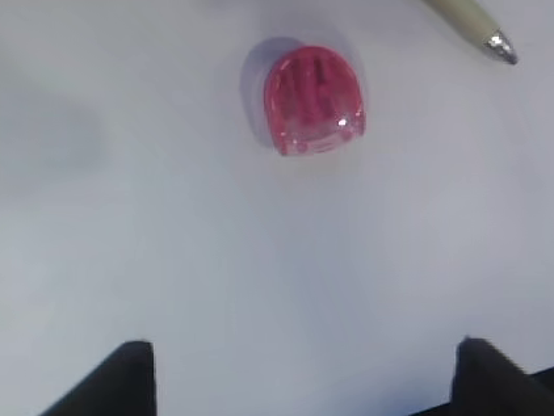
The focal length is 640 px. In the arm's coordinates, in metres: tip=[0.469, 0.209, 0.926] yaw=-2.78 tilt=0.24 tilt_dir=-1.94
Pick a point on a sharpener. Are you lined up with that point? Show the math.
Sharpener: at (314, 99)
Where the gripper would land: (243, 226)
Offset right in the picture ≈ 0.027 m
Offset up in the picture ≈ 0.051 m
Picture right, in the arm's axes = (cos(yaw), sin(yaw)) = (cos(-2.78), sin(-2.78)) = (-0.935, -0.354)
Picture up, in the arm's axes = (-sin(yaw), cos(yaw)) = (0.354, -0.935)
Move = offset right × picture right + offset up × picture up = 0.027 × (-0.935, -0.354) + 0.051 × (0.354, -0.935) = (-0.007, -0.057) m
Target = tip + move = (0.469, 0.209) + (-0.007, -0.057) = (0.462, 0.152) m
Length of the move = √((-0.007)² + (-0.057)²) = 0.057 m
Lined up (within 0.02 m)? 0.057 ≥ 0.02, so no
